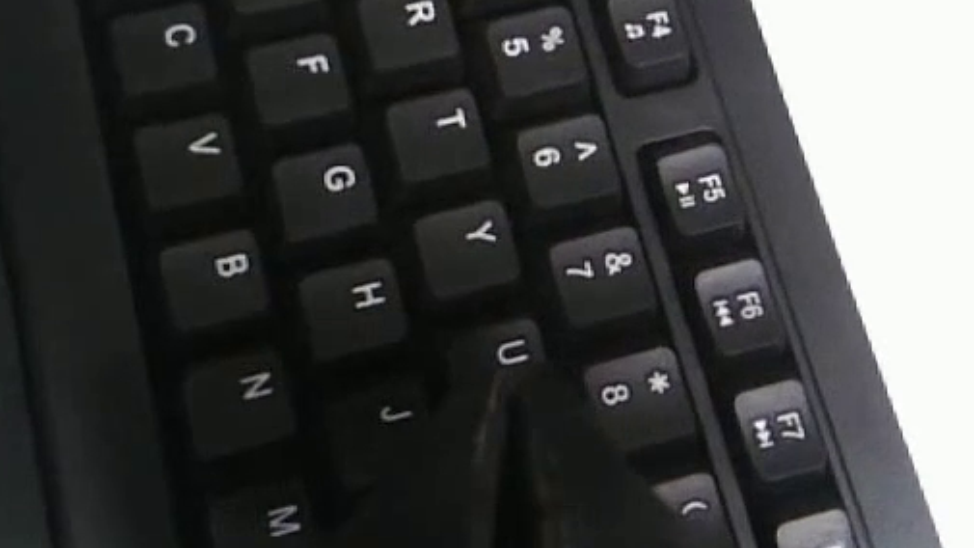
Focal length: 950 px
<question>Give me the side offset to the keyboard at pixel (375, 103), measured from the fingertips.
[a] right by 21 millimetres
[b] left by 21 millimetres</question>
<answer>[b] left by 21 millimetres</answer>
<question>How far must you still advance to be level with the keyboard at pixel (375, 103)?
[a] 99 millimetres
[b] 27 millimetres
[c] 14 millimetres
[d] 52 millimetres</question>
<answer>[d] 52 millimetres</answer>
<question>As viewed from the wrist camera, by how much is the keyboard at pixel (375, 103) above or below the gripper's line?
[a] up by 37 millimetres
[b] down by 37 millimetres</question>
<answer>[a] up by 37 millimetres</answer>
